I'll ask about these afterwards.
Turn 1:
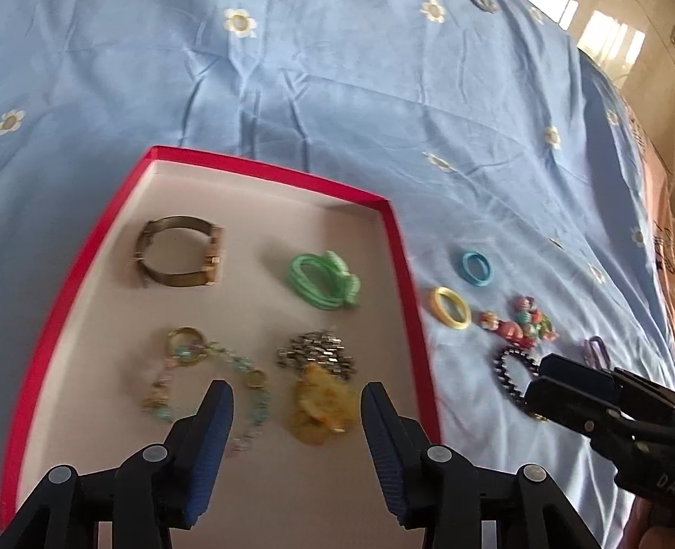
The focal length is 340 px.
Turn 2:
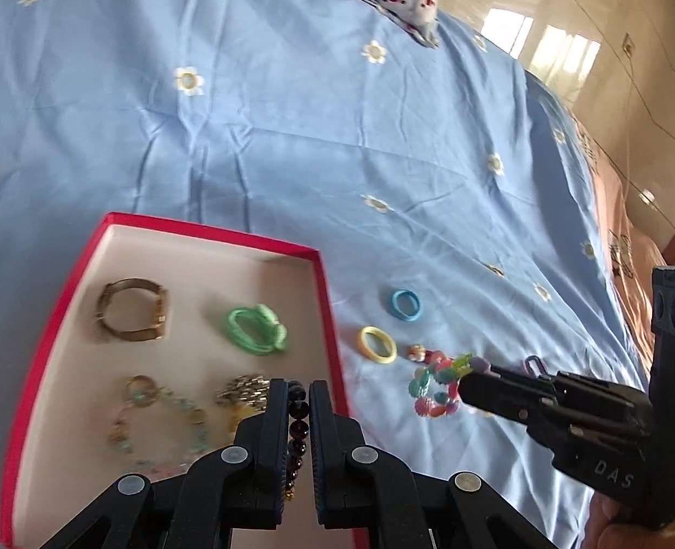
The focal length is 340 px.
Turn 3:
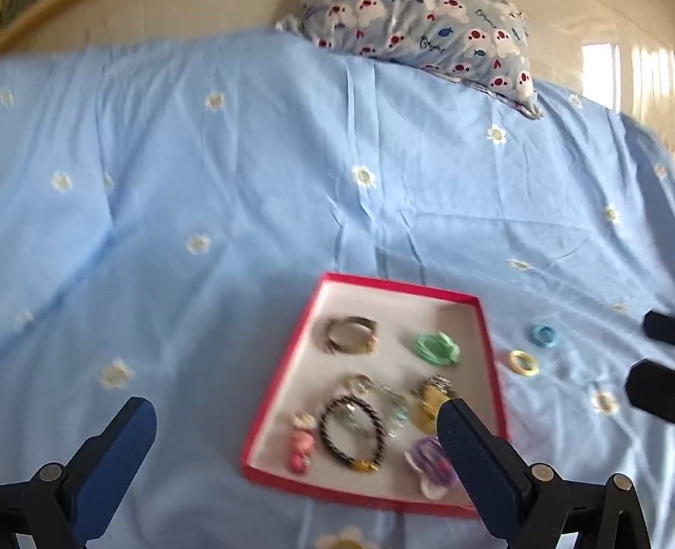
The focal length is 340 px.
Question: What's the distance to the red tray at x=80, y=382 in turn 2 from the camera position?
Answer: 6.6 inches or so.

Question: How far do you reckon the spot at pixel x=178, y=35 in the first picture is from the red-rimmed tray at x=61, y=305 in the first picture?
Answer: About 14.5 inches, straight-line.

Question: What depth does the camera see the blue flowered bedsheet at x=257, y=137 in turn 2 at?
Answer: Close to 17.8 inches.

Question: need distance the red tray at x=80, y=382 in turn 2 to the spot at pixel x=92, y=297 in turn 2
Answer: I get 3.0 inches.

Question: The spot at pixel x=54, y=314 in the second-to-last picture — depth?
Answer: I'd estimate 6.5 inches.

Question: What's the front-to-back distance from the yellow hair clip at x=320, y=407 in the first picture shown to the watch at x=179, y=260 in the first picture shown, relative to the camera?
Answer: The watch at x=179, y=260 in the first picture shown is farther by 1.8 inches.

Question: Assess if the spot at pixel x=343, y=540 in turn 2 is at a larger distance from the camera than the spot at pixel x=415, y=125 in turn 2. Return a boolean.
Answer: false

